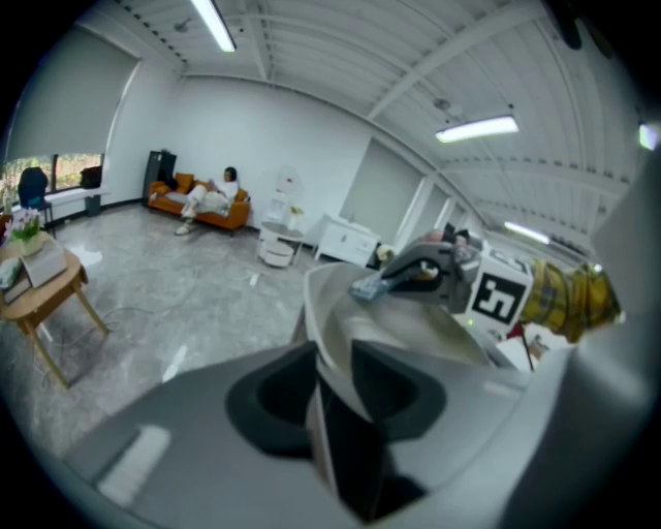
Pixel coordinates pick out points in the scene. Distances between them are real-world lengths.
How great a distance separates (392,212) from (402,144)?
1400 millimetres

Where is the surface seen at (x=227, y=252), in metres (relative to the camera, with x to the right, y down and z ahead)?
(-1.251, -0.131, 1.675)

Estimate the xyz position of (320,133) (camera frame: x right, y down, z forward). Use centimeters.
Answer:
(-18.3, -219.1, 217.8)

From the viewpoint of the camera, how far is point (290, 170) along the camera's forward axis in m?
2.20

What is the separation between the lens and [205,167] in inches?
77.44

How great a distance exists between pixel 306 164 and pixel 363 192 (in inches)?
45.64

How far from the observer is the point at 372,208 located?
2.96 metres

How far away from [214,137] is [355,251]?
3.17 metres

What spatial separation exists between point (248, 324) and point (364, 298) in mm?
1034

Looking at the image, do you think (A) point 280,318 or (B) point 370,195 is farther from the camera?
(B) point 370,195

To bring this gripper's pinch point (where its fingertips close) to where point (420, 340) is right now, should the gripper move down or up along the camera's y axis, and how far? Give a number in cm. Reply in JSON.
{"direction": "down", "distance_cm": 9.8}

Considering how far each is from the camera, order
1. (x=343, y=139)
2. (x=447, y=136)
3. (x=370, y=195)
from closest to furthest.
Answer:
(x=447, y=136)
(x=343, y=139)
(x=370, y=195)

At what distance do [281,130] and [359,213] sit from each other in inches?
80.44

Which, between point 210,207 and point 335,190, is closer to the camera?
point 210,207

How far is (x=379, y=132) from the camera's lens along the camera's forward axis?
91.58 inches

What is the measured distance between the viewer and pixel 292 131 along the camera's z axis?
6.812ft

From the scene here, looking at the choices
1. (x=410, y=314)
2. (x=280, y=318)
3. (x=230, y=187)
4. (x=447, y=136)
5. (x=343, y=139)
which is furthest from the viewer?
(x=343, y=139)

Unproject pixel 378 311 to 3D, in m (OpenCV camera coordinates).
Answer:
(0.095, 0.097, 0.299)

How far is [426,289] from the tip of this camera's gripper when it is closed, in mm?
169

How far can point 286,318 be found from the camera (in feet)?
3.89

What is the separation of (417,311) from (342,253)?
239.3 cm

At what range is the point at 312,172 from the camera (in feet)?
7.96

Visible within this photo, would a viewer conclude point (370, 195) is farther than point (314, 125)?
Yes

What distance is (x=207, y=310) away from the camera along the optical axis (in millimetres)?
901

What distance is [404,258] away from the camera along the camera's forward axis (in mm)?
216

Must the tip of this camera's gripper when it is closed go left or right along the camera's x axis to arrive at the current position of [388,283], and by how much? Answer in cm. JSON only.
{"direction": "right", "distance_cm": 8.3}

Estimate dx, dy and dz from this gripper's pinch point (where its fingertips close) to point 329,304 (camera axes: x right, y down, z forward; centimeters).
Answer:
(-1.1, 1.7, 15.3)
